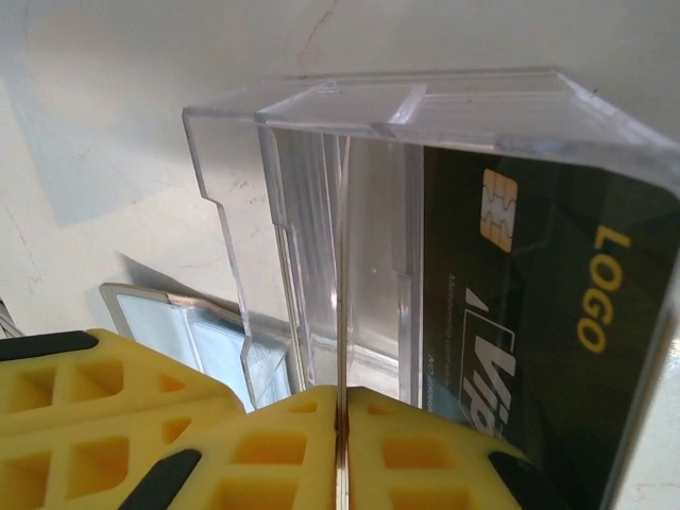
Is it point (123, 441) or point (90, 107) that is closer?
point (123, 441)

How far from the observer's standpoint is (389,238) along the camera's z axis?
0.137 metres

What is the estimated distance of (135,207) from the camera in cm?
23.2

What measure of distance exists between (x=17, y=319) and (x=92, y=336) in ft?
2.001

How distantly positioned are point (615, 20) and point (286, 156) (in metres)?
0.099

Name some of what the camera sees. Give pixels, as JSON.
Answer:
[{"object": "clear card holder", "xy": [319, 213]}, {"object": "black card", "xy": [553, 319]}]

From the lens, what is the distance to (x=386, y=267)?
0.469 feet

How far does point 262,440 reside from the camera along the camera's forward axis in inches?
2.79

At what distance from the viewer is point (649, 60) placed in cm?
8.2

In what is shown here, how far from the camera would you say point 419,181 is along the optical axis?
114 millimetres

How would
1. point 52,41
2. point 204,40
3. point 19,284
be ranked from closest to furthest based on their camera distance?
1. point 204,40
2. point 52,41
3. point 19,284

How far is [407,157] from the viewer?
0.118 m

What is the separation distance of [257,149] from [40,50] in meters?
0.160

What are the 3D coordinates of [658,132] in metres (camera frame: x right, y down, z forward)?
(0.063, -0.024, 0.082)

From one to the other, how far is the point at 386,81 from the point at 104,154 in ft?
0.589

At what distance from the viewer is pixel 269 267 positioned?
0.180 metres

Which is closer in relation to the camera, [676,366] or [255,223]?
[676,366]

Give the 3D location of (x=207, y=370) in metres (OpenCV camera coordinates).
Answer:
(-0.077, 0.068, 0.246)
